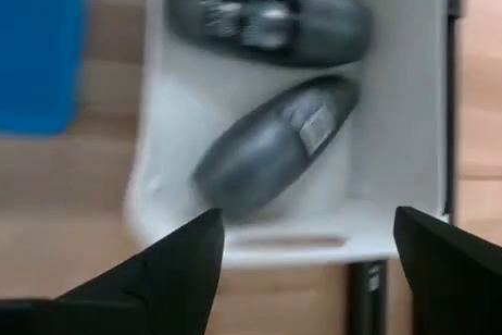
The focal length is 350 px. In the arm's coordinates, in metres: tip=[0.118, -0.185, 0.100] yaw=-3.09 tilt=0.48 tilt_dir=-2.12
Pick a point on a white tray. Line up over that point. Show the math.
White tray: pixel (286, 225)
Where the gripper would land: (258, 200)
Error right in the picture ≈ 0.022 m
Error up in the picture ≈ -0.017 m
Picture right, in the arm's axes = (cos(yaw), sin(yaw)) = (cos(-3.09), sin(-3.09)) = (-0.999, -0.052)
Picture up, in the arm's axes = (-sin(yaw), cos(yaw)) = (0.052, -0.999)
Move = error right * picture right + error up * picture up = 0.022 * (-0.999, -0.052) + (-0.017) * (0.052, -0.999) = (-0.023, 0.016) m
New position = tip + move = (0.118, -0.185) + (-0.023, 0.016) = (0.095, -0.169) m
Length of the move = sqrt((-0.023)^2 + 0.016^2) = 0.028 m
Lined up before the move (within 0.02 m)? 0.028 >= 0.02, so no
